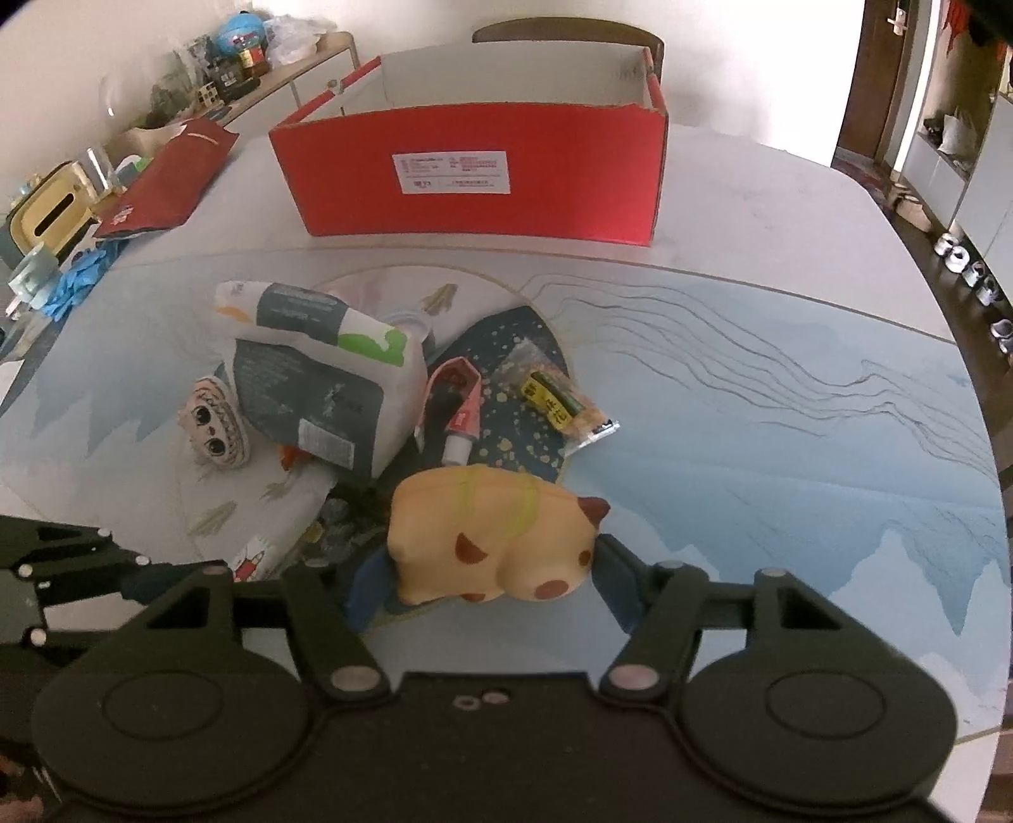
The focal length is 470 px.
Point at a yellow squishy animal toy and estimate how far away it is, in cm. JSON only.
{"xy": [487, 539], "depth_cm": 13.1}
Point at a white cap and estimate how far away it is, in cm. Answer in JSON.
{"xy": [457, 451], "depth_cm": 22.1}
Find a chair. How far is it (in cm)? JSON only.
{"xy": [570, 31], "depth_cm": 78.4}
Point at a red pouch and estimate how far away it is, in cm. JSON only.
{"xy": [170, 177], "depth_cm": 44.8}
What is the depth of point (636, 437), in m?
0.23
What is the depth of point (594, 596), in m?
0.19
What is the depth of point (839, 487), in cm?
19.9
